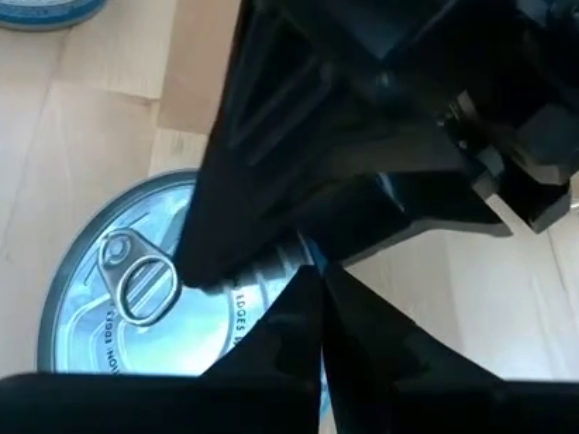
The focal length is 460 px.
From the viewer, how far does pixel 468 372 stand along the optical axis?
62 millimetres

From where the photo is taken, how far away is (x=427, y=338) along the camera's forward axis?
2.83 inches

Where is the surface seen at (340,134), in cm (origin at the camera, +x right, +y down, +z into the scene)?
(1.0, -1.7, 9.4)

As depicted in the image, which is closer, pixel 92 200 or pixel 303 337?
pixel 303 337

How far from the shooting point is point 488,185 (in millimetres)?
147

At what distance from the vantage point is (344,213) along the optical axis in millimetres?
147

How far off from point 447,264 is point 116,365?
0.17 metres

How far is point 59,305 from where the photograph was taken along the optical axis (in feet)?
0.38

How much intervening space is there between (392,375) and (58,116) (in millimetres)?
178

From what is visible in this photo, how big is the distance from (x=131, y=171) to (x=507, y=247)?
0.19m

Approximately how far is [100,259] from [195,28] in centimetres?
15.8

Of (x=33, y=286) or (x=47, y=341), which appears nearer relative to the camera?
(x=47, y=341)

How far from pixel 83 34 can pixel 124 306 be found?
15.3cm

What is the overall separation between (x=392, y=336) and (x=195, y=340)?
0.183 ft

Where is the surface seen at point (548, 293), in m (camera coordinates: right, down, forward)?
(0.133, 0.039, 0.240)

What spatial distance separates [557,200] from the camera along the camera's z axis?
15.2 cm

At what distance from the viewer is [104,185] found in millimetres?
180

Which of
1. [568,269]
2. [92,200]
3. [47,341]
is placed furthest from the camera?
[568,269]

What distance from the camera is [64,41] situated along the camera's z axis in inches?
7.91

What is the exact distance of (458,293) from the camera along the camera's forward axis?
0.22 metres

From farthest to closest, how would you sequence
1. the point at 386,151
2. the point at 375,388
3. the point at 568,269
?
1. the point at 568,269
2. the point at 386,151
3. the point at 375,388

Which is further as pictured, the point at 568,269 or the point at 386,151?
the point at 568,269

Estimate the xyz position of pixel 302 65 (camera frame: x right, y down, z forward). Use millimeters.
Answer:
(3, -34, 102)
